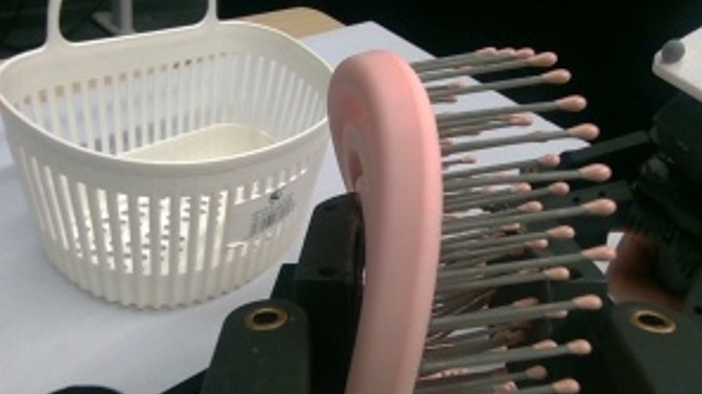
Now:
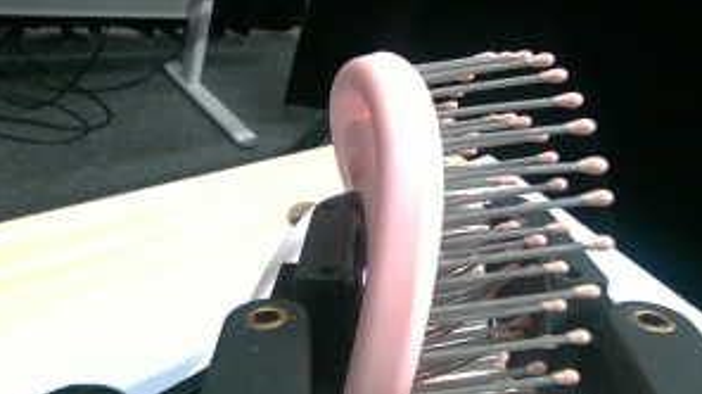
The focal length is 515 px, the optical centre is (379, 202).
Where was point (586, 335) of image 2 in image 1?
on the gripper
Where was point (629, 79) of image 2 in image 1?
out of view
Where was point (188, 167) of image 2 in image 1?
hidden
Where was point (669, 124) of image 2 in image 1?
[579, 5]
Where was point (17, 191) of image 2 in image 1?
out of view
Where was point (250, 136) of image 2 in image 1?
hidden
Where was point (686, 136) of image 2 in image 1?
[594, 14]
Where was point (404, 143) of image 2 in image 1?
moved
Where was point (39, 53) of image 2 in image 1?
out of view
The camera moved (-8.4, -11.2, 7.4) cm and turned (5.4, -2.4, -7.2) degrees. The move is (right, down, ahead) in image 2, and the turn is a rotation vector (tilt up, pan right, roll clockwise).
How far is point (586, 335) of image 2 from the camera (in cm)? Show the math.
Same point in image 1: it moves with the camera, so can't triangulate
Depth by eye ≈ 7.8 cm
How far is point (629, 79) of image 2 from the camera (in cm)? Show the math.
Same point in image 1: out of view, so can't triangulate
Depth by eye ≈ 118.9 cm
